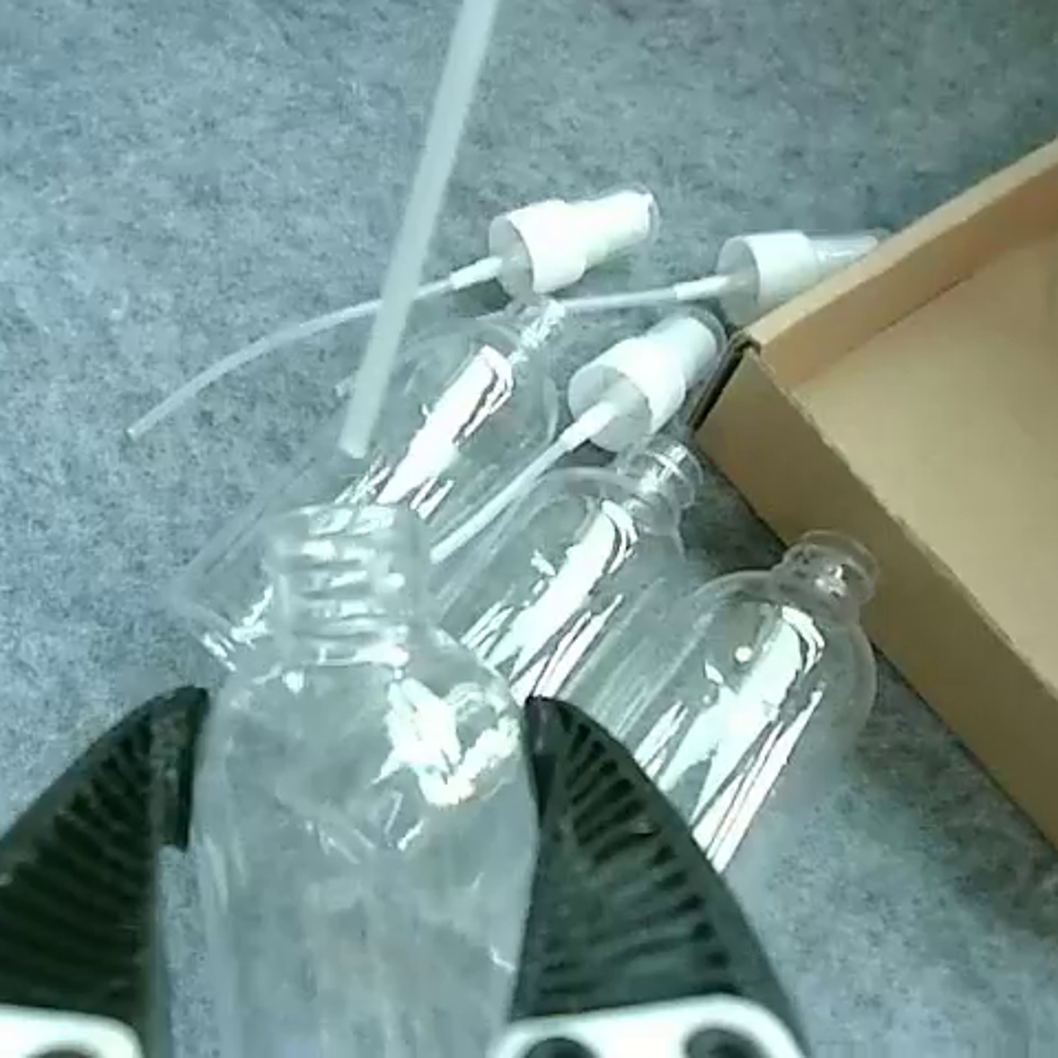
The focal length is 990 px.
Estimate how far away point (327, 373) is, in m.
0.255
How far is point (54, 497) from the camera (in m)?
0.239
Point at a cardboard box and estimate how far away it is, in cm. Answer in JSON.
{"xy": [895, 408], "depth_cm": 25.0}
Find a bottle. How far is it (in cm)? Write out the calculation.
Position in the image: (746, 695)
Edges: (693, 594), (834, 761)
Size in pixels = √((834 - 693)² + (761 - 594)²) = 219 px
Real size ≈ 4.2 cm
Distance = focal length × real size / size in pixels = 990 × 4.2 / 219 = 19.0 cm
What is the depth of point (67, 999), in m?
0.079
